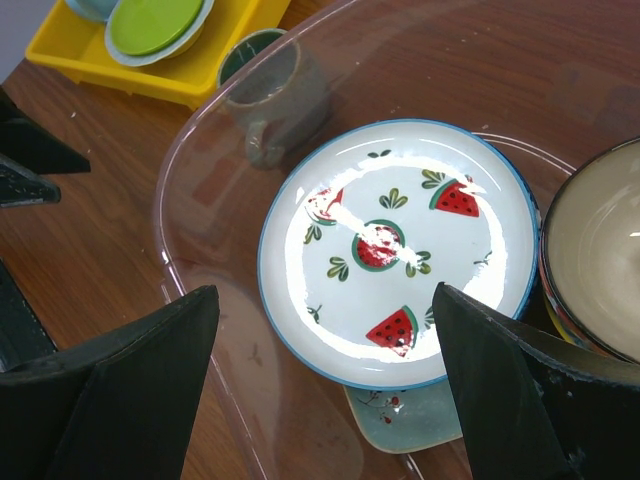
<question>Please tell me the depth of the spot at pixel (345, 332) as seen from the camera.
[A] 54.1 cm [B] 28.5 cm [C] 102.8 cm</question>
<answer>B</answer>
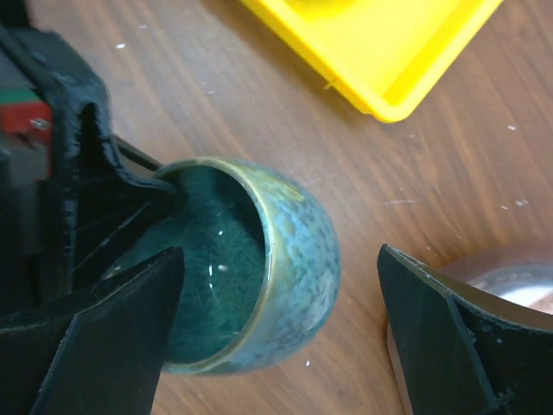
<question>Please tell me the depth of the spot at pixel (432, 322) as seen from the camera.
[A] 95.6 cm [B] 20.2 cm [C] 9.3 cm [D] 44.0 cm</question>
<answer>C</answer>
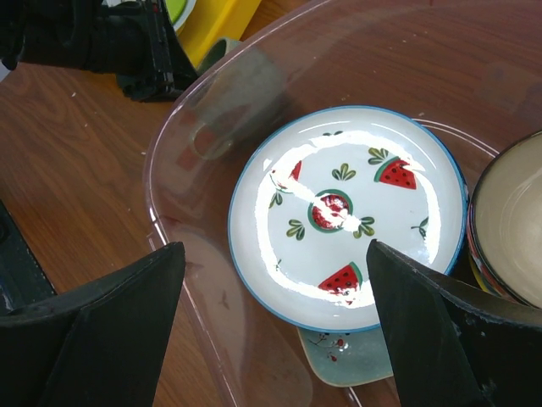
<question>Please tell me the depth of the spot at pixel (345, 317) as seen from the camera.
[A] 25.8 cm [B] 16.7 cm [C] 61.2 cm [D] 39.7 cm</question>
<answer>A</answer>
